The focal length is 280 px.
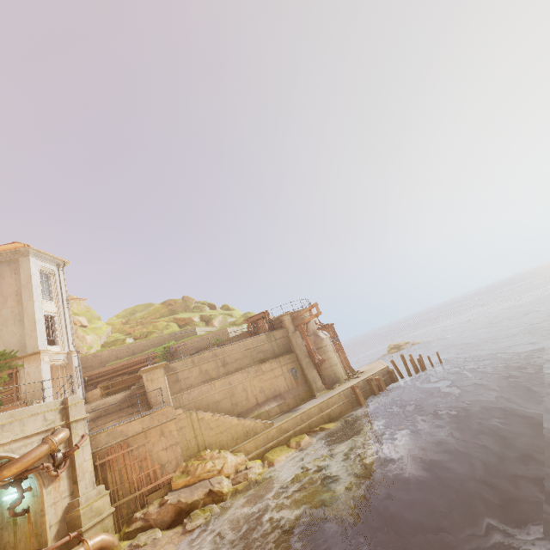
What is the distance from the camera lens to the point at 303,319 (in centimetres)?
2481

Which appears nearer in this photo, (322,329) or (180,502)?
(180,502)

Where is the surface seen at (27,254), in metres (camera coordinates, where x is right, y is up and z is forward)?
(-19.46, 1.59, 21.66)

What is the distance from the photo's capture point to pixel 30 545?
10.4 m

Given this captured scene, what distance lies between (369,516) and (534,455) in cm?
589

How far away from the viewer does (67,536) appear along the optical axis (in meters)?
10.1

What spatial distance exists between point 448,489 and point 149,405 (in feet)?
50.1

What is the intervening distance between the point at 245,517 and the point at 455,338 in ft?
135

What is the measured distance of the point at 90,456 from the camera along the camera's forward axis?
1203 centimetres

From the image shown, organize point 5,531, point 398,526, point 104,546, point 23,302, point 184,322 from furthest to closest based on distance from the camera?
point 184,322 > point 23,302 > point 5,531 > point 104,546 > point 398,526

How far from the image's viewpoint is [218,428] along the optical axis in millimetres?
15359

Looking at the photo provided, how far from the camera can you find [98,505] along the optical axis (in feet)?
36.8

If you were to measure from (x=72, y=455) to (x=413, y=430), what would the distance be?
1631 cm

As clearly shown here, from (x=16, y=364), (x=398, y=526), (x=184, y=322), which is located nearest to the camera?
(x=398, y=526)

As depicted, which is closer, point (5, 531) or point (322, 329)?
point (5, 531)

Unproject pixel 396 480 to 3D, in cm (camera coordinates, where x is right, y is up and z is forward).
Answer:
(450, -762, 1019)

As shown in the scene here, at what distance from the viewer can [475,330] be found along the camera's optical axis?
134 ft

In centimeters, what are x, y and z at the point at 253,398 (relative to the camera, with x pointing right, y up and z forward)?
(-150, -879, 1961)

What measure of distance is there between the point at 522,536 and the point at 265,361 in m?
16.3

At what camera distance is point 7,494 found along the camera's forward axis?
37.0 ft

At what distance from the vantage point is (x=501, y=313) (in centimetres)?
4903

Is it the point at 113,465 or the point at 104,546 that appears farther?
the point at 113,465

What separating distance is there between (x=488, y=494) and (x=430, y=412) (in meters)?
8.69
